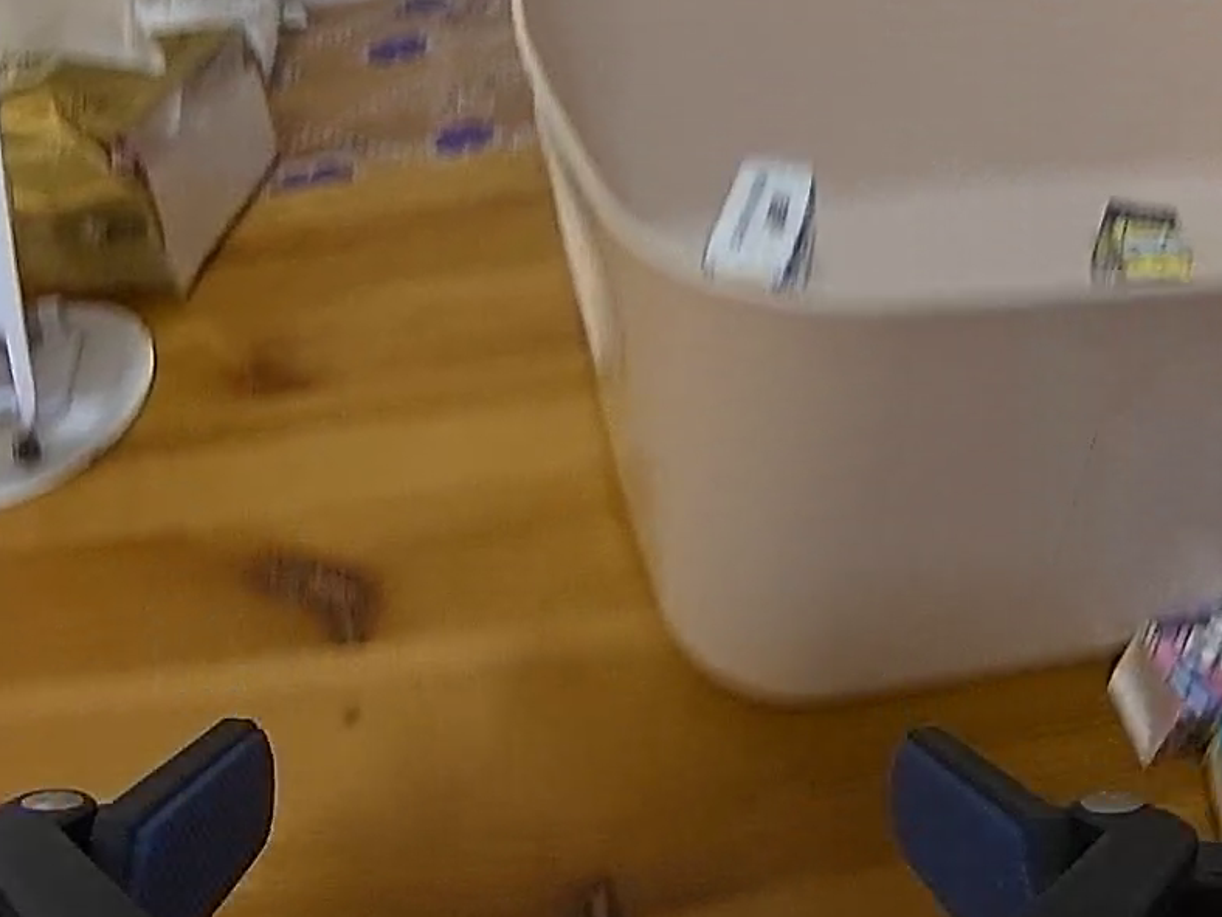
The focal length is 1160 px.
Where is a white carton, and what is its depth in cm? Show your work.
Position in the image: (760, 221)
Endpoints: (717, 218), (812, 230)
Apparent size = √((812 - 717)² + (230 - 218)²) = 96 px
True size ≈ 2.2 cm
Distance from the camera = focal length · true size / apparent size = 1160 · 2.2 / 96 = 26.6 cm
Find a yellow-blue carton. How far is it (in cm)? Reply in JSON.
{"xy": [1134, 238], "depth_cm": 32.1}
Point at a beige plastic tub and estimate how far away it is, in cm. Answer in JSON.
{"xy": [1126, 444], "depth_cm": 17.9}
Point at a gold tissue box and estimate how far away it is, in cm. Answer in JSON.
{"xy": [118, 179], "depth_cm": 34.2}
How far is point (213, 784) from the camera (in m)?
0.12
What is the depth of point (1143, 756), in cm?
22.5
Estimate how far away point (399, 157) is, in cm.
43.0
